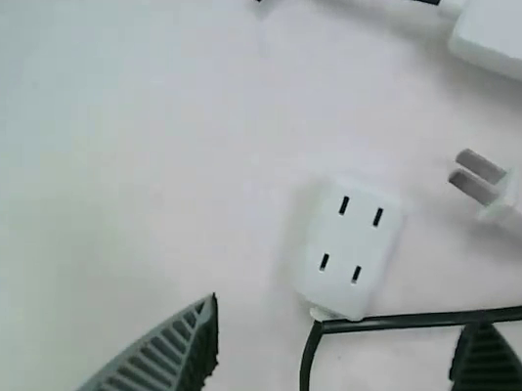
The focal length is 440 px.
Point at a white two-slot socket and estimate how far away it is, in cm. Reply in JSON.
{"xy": [357, 220], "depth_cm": 16.4}
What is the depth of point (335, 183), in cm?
16.9
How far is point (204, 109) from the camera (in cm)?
18.8
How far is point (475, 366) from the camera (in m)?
0.10
